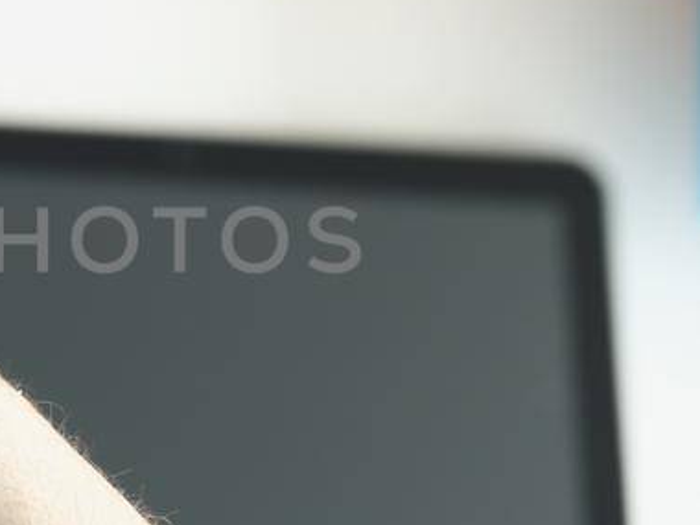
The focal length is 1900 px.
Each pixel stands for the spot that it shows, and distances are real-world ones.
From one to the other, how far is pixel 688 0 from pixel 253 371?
10.5 inches

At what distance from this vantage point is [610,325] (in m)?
0.81

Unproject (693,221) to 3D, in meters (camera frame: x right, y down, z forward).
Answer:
(0.14, -0.02, 0.85)

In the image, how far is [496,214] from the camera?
0.82 meters

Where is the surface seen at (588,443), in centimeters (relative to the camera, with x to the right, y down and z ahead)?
(9, 7, 79)

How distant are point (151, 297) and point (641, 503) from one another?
21 centimetres

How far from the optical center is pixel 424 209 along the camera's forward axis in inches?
31.9

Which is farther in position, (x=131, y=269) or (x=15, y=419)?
(x=131, y=269)

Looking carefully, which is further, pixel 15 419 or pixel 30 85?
pixel 30 85

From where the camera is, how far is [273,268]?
781 mm

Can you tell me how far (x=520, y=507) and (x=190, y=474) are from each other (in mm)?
130

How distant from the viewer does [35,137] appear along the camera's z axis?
0.77 metres

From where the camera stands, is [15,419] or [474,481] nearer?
[15,419]

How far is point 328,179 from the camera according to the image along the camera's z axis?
0.80 meters

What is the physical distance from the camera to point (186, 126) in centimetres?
80

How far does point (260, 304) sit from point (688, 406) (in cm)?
18

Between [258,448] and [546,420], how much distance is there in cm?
12

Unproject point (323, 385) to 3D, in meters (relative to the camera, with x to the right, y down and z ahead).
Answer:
(-0.01, 0.05, 0.77)

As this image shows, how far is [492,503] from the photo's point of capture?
0.77 m

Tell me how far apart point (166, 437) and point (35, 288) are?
78 mm

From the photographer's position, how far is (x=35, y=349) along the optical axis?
2.43 ft
